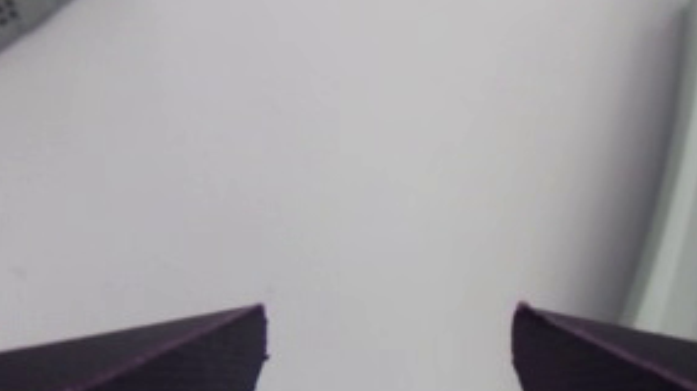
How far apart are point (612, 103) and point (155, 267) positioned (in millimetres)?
233

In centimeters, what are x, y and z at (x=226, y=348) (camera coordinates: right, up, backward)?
(-2.2, -2.7, -9.4)

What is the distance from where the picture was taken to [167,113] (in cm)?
22.7

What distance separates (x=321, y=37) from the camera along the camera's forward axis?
259mm

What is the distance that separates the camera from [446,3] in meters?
0.285

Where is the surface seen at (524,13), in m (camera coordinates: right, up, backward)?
(0.098, 0.103, -0.291)

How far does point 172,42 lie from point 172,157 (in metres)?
0.064

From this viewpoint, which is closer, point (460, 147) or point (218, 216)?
point (218, 216)

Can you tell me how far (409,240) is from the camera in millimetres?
214

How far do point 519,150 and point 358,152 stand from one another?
0.074 meters

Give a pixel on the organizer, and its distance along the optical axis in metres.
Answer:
[688, 130], 0.201 metres

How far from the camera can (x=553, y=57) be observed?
0.276 meters

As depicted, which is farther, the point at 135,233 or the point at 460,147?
the point at 460,147

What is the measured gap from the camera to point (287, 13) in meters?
0.265

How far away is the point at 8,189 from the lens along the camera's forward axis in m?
0.200

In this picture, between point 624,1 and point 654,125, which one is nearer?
point 654,125

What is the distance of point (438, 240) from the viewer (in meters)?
0.216

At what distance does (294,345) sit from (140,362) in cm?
12.8
